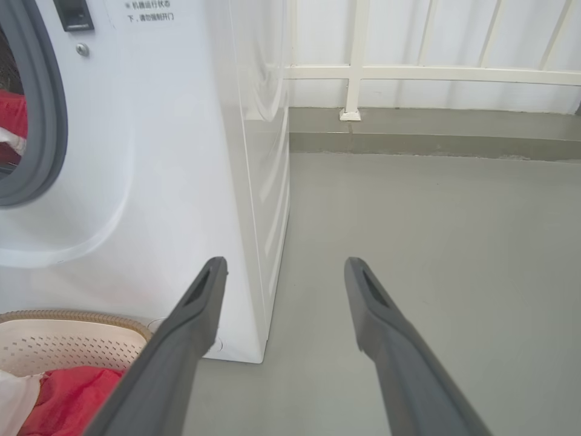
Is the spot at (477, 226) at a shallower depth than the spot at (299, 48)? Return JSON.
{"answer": true}
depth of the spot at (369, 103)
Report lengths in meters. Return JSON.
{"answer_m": 1.222}
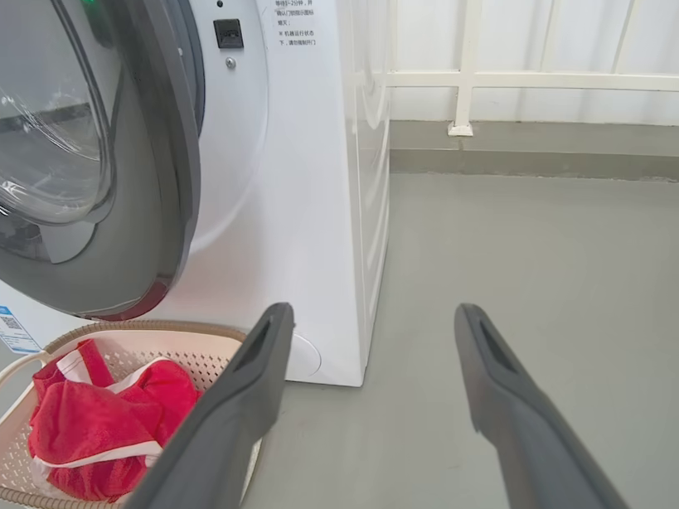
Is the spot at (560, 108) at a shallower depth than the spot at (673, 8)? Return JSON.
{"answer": false}
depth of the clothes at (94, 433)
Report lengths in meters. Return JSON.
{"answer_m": 0.419}
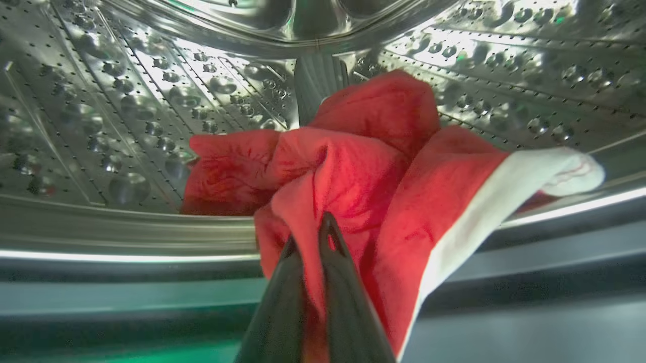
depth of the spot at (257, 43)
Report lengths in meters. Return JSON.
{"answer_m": 0.289}
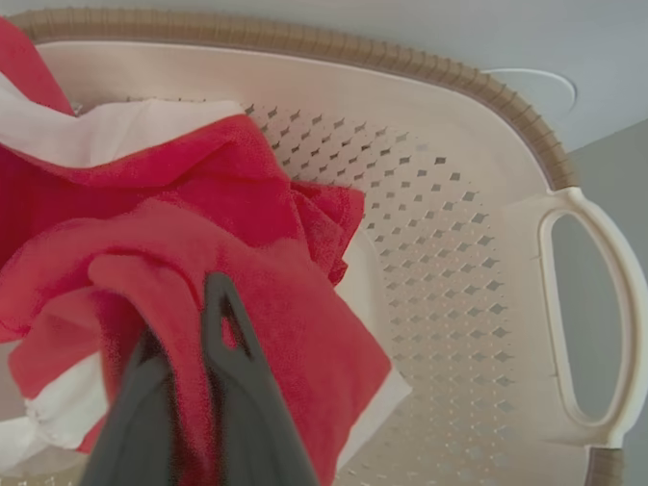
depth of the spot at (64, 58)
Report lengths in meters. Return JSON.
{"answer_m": 0.198}
